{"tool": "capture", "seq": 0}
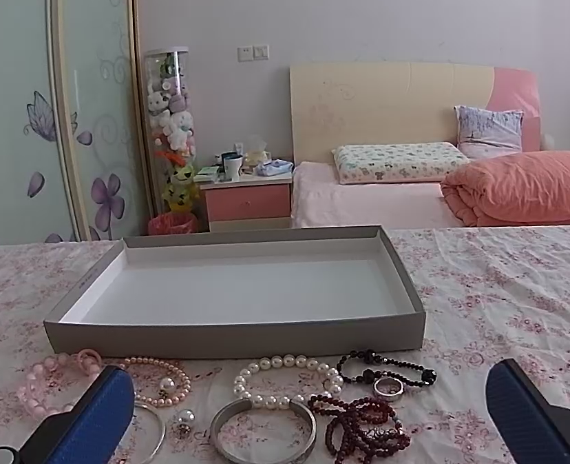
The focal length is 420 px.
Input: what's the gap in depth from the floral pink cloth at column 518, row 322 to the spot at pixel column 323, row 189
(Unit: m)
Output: 1.55 m
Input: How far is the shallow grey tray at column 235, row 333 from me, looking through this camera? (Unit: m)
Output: 0.31 m
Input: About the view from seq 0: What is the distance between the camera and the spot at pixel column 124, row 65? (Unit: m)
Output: 2.10 m
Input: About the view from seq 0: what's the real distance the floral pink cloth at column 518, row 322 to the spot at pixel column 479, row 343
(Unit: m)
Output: 0.05 m
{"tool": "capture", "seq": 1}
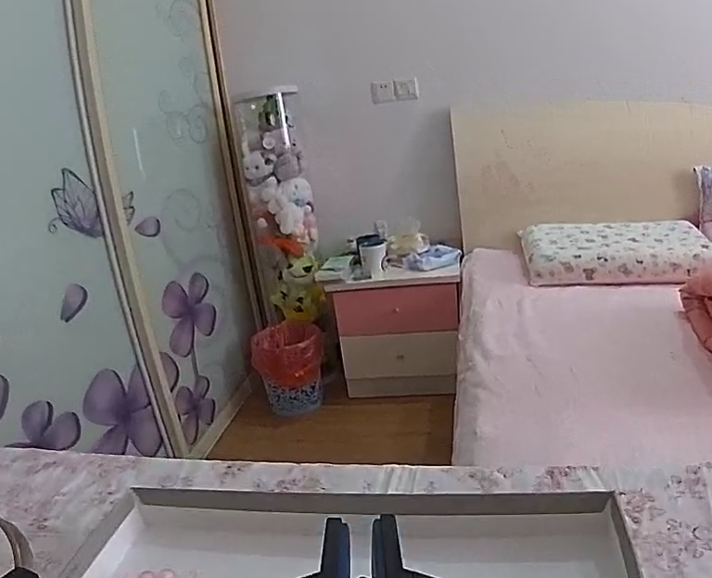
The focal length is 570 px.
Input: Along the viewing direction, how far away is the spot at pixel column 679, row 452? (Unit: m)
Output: 0.84 m
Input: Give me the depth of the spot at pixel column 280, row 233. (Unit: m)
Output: 2.15 m
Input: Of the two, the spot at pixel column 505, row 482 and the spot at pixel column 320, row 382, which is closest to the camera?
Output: the spot at pixel column 505, row 482
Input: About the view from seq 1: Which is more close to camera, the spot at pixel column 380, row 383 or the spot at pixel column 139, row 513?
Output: the spot at pixel column 139, row 513
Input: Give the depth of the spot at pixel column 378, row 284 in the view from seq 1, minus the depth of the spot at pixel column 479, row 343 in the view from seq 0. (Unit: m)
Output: 1.65 m
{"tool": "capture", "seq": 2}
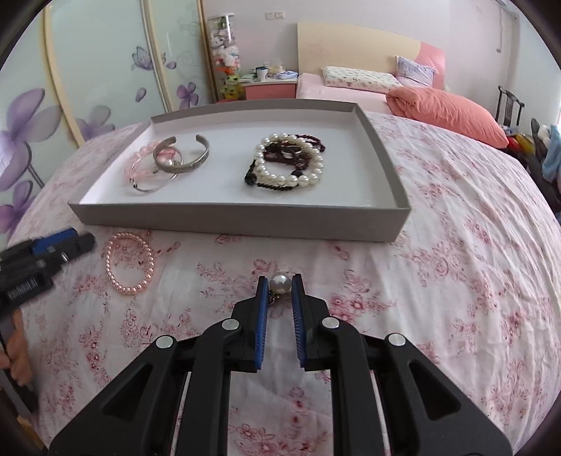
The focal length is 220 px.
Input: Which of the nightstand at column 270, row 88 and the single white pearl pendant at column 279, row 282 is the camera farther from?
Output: the nightstand
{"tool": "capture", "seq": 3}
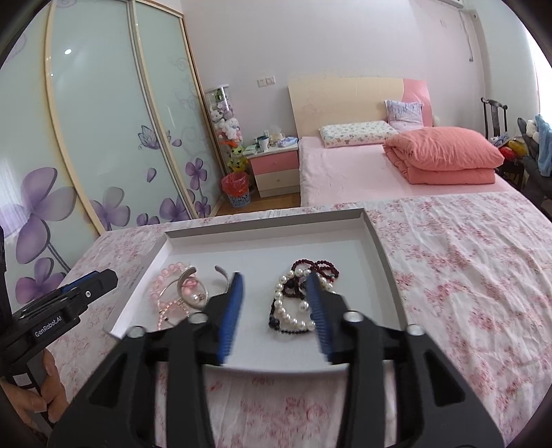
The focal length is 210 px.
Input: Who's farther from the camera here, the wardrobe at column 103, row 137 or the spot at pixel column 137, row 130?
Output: the spot at pixel column 137, row 130
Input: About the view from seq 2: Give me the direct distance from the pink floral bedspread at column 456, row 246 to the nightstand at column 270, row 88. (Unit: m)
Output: 1.87 m
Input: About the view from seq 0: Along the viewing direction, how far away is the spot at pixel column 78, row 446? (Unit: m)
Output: 0.07 m
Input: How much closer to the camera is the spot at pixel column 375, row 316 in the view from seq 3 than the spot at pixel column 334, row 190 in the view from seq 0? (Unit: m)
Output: 1.68 m
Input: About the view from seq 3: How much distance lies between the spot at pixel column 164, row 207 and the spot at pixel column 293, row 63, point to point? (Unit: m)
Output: 1.73 m
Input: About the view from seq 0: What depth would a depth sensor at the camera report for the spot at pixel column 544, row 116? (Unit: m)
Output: 2.25 m
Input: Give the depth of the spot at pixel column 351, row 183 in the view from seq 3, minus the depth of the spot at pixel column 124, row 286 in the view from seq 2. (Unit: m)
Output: 0.93 m
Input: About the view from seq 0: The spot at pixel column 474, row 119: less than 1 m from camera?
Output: no
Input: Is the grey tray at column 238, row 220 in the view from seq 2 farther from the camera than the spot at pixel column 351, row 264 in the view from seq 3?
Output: no
